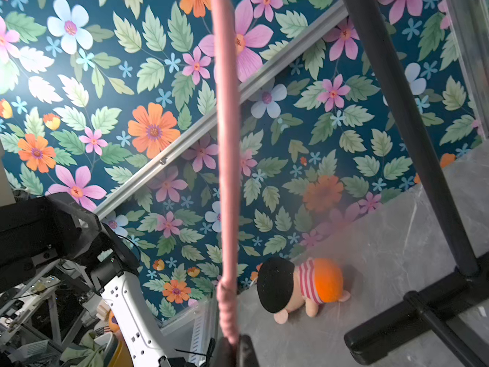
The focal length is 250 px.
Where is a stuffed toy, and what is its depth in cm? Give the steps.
Pixel: (291, 286)
Endpoints: (258, 294), (342, 276)
Size in the image = sqrt((342 - 258)^2 + (294 - 276)^2) = 86 px
Physical size: about 16.8 cm
Distance = focal length * physical size / size in the image = 250 * 16.8 / 86 = 48.8 cm
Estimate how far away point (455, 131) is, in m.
0.571
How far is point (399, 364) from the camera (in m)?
0.349
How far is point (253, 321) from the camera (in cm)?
58.3
